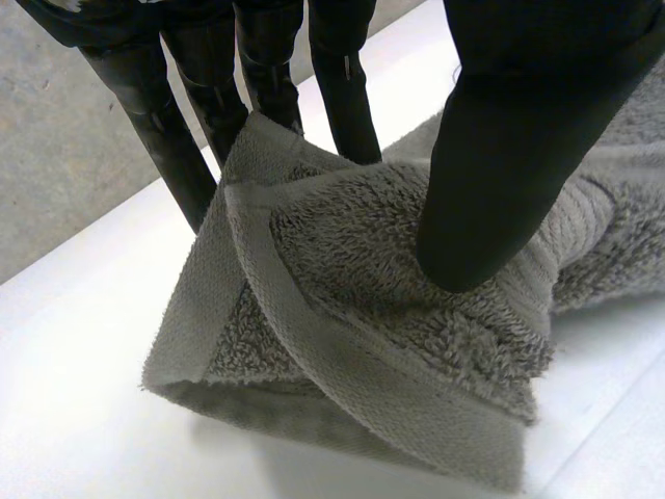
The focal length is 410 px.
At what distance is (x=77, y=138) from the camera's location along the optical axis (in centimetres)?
48.4

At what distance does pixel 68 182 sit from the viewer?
0.495m

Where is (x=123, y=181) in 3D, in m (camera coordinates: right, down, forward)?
(-0.272, -0.093, 0.525)

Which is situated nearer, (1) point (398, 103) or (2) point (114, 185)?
(1) point (398, 103)

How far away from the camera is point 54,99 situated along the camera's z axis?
18.13 inches

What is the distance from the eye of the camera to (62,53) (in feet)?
1.478

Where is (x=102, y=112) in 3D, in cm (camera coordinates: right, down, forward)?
(-27.9, -16.9, 48.8)

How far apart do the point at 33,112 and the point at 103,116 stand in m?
0.069

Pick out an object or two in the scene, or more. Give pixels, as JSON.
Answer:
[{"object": "towel", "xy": [343, 312]}]

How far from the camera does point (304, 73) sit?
0.597 meters

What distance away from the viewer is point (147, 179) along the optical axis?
538 mm

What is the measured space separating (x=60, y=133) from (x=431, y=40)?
1.473 feet

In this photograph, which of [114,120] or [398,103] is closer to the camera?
[398,103]

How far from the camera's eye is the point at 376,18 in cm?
62.3

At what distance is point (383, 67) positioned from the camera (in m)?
0.476

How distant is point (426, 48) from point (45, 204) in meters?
0.489

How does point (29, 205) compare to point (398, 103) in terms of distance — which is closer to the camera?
point (398, 103)

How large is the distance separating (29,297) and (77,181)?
16.3 centimetres
